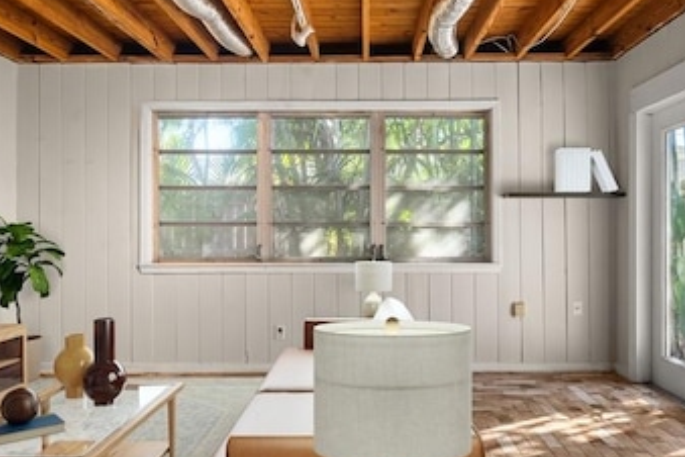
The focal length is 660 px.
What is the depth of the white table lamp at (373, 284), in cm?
439.1
